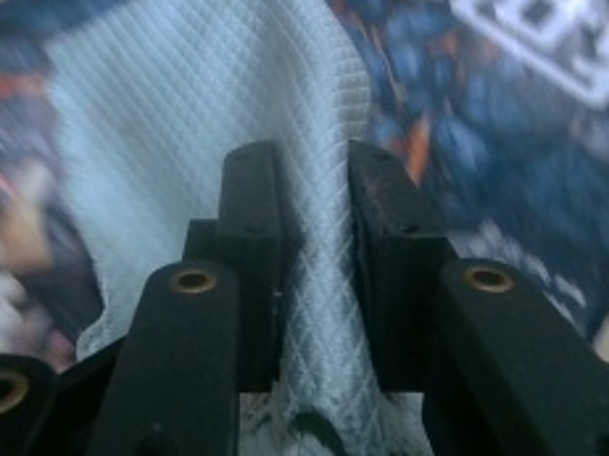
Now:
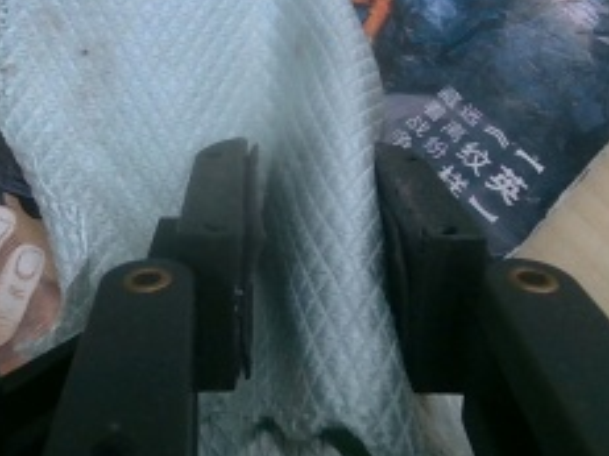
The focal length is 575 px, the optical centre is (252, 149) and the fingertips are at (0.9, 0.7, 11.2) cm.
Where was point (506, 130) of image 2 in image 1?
[544, 260]
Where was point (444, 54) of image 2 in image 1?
[481, 194]
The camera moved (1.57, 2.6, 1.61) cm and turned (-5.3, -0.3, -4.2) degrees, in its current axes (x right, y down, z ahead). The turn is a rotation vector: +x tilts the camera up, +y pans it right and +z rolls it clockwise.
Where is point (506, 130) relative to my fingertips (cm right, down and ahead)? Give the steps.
Same point in image 1: (544, 260)
Lens distortion: small
With the camera's turn undone = (544, 260) rotated by (5.3, 0.3, 4.2) degrees = (536, 227)
Parallax in y = 227 - 130 = 97 px
Pixels from centre = 227 - 149 = 78 px
Depth = (focal length * move down - pixels from centre * move ahead) / parallax = (575 * 2.6 - 78 * 1.61) / 97 = (1495 - 125.58) / 97 = 1369.42 / 97 = 14.1 cm
Right of the camera = (x - centre x) * depth / focal length = (506 - 252) * 14.1 / 575 = 6.2 cm
Down from the camera = (y - centre y) * depth / focal length = (130 - 149) * 14.1 / 575 = -0.5 cm
From the fingertips = (right, down, depth) - fingertips = (6.2, -0.5, 14.1) - (0.9, 0.7, 11.2) = (5.3, -1.2, 2.9) cm
Between the fingers? no
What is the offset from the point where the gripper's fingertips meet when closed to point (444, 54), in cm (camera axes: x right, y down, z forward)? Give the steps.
Same point in image 1: (481, 194)
Lens distortion: small
With the camera's turn undone = (481, 194) rotated by (5.3, 0.3, 4.2) degrees = (482, 158)
Parallax in y = 158 - 54 = 104 px
Pixels from centre = 158 - 149 = 9 px
Depth = (focal length * move down - pixels from centre * move ahead) / parallax = (575 * 2.6 - 9 * 1.61) / 104 = (1495 - 14.49) / 104 = 1480.51 / 104 = 14.2 cm
Right of the camera = (x - centre x) * depth / focal length = (444 - 252) * 14.2 / 575 = 4.7 cm
Down from the camera = (y - centre y) * depth / focal length = (54 - 149) * 14.2 / 575 = -2.3 cm
From the fingertips = (right, down, depth) - fingertips = (4.7, -2.3, 14.2) - (0.9, 0.7, 11.2) = (3.8, -3.0, 3.0) cm
Between the fingers? no
